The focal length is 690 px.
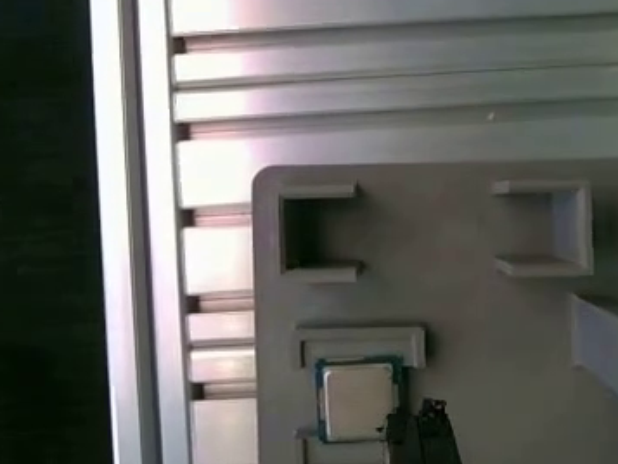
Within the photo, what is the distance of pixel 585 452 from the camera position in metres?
0.306

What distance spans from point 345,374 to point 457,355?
0.052 meters

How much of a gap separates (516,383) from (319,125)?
0.148 m

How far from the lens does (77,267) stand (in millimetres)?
1214

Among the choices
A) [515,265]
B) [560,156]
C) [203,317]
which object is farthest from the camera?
[203,317]

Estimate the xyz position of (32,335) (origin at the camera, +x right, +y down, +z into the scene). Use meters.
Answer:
(-0.466, 0.172, 1.226)

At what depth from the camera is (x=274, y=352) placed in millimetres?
317

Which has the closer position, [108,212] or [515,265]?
[515,265]

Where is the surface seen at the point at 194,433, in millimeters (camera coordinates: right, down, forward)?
(-52, 92, 330)

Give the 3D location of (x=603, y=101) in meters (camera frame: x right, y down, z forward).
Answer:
(0.136, -0.060, 0.302)

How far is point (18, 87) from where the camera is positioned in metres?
1.210

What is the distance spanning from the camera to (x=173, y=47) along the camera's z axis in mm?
322

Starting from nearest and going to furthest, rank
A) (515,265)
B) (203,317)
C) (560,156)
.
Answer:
(515,265)
(560,156)
(203,317)

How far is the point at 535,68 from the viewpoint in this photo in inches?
11.97

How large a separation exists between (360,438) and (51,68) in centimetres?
107.7

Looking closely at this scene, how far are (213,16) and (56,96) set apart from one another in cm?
97.6

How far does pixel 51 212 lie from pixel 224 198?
978mm

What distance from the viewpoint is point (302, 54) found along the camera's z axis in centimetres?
31.5

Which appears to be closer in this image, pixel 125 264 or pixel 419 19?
pixel 419 19

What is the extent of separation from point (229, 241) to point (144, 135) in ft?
0.209

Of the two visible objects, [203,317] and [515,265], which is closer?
[515,265]

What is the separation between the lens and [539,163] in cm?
30.2

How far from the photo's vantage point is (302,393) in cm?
31.6
